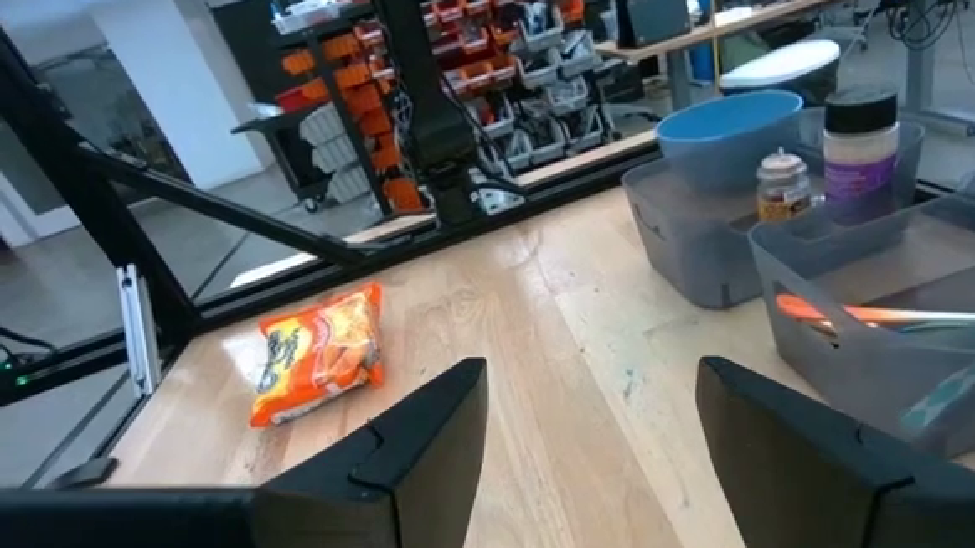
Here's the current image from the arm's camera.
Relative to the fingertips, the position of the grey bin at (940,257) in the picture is higher.
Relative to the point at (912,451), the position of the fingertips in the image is higher.
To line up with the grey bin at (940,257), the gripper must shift right.
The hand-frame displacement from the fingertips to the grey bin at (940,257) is 0.273 m right, 0.060 m down and 0.266 m forward.
